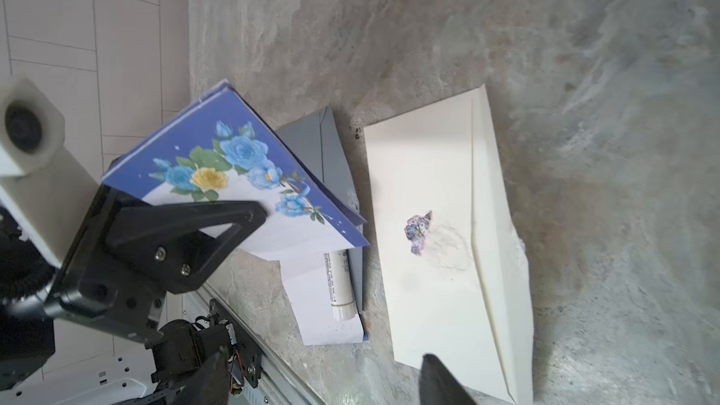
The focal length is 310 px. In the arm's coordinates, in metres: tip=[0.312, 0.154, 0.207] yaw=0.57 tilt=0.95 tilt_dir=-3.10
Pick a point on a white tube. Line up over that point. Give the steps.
White tube: pixel (336, 261)
Spot straight below the gripper: (524, 263)
Error right in the image ≈ -0.173 m
Error up in the image ≈ -0.028 m
Image right, in the arm's axes = (cos(yaw), sin(yaw)) = (cos(0.57), sin(0.57)) = (0.842, 0.540)
Image up, in the arm's axes = (-sin(yaw), cos(yaw)) = (-0.540, 0.842)
Move = error right · image right + error up · image up = -0.173 · (0.842, 0.540) + (-0.028) · (-0.540, 0.842) = (-0.131, -0.117) m
Target = tip + move = (0.312, 0.154) + (-0.131, -0.117) = (0.181, 0.037) m
Length of the move = √((-0.131)² + (-0.117)²) = 0.176 m
Lined up before moving (within 0.02 m)? 0.176 ≥ 0.02, so no
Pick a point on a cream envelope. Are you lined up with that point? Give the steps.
Cream envelope: pixel (457, 282)
Spot straight below the gripper: (524, 263)
Error right in the image ≈ -0.049 m
Error up in the image ≈ -0.024 m
Image right, in the arm's axes = (cos(yaw), sin(yaw)) = (cos(0.57), sin(0.57)) = (0.842, 0.540)
Image up, in the arm's axes = (-sin(yaw), cos(yaw)) = (-0.540, 0.842)
Move = error right · image right + error up · image up = -0.049 · (0.842, 0.540) + (-0.024) · (-0.540, 0.842) = (-0.028, -0.047) m
Target = tip + move = (0.312, 0.154) + (-0.028, -0.047) = (0.284, 0.107) m
Length of the move = √((-0.028)² + (-0.047)²) = 0.055 m
Lined up (within 0.02 m)? 0.055 ≥ 0.02, so no
